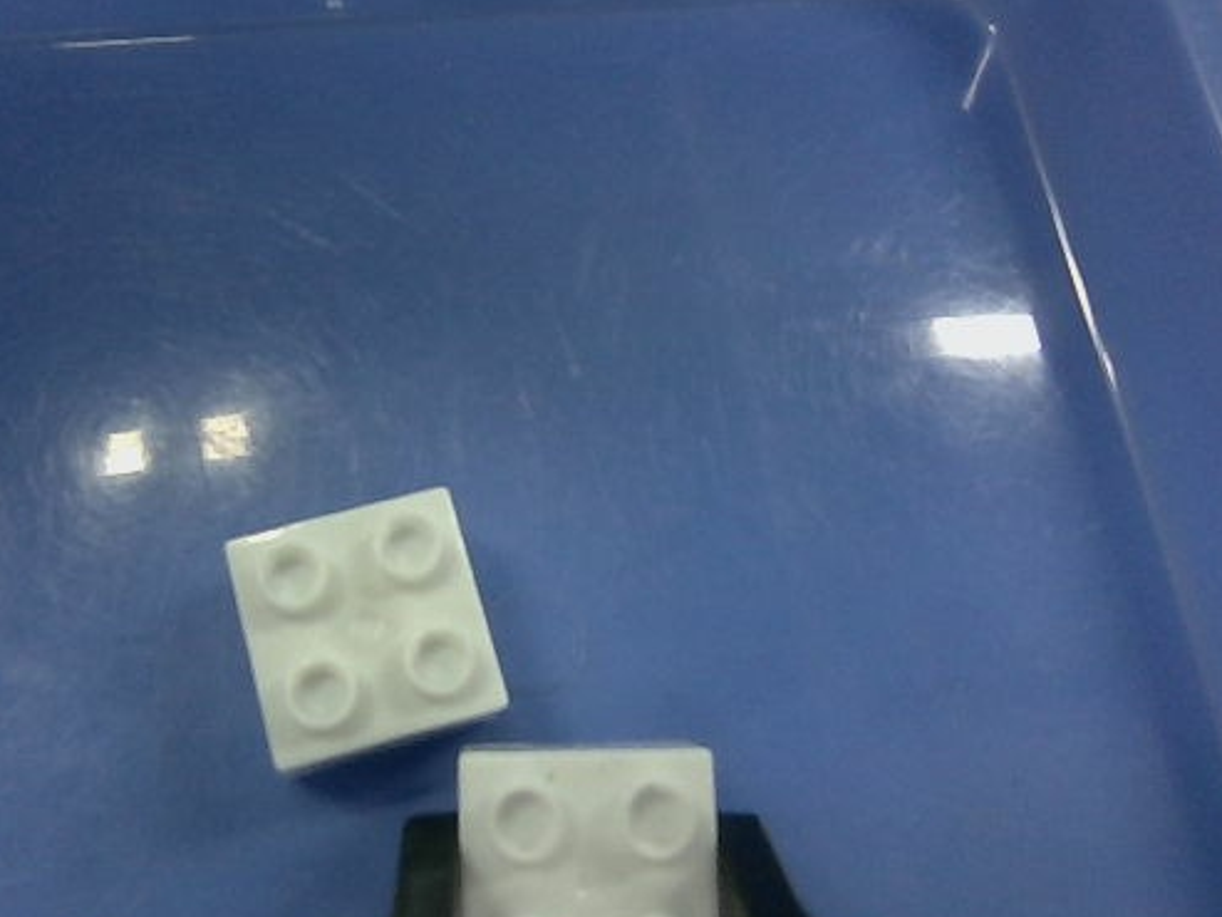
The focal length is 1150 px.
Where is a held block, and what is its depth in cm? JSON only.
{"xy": [588, 886], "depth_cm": 14.1}
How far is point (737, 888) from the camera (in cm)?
13.6
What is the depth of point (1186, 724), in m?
0.184
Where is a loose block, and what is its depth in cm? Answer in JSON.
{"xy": [365, 625], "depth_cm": 15.7}
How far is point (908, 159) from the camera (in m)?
0.211
